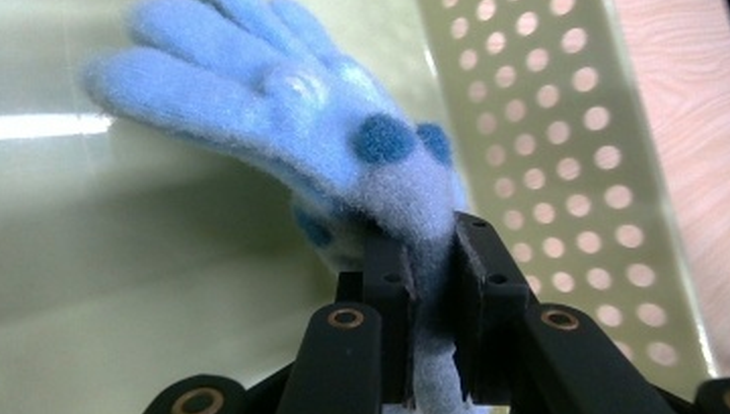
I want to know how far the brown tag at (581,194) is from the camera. I don't see any brown tag in this image.
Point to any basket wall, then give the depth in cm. (564,130), 16.9 centimeters
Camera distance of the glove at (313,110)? Roughly 8.6 centimeters.
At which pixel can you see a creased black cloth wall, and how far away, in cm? I can't tell, because I don't see any creased black cloth wall.
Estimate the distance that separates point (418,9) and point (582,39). Roughly 8.5 centimeters.
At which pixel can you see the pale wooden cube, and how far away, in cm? I can't see the pale wooden cube here.
